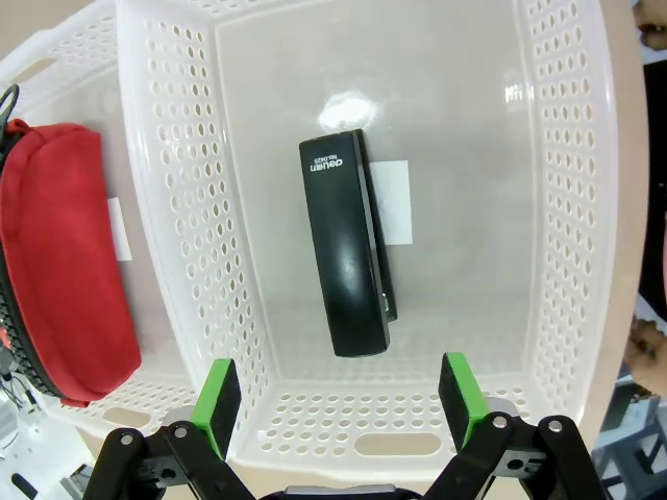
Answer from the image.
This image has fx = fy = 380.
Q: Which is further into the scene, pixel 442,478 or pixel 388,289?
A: pixel 388,289
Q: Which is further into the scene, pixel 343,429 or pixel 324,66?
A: pixel 343,429
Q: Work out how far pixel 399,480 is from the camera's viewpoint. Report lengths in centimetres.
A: approx. 19.4 cm
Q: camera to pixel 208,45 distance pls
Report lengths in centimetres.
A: approx. 20.0 cm
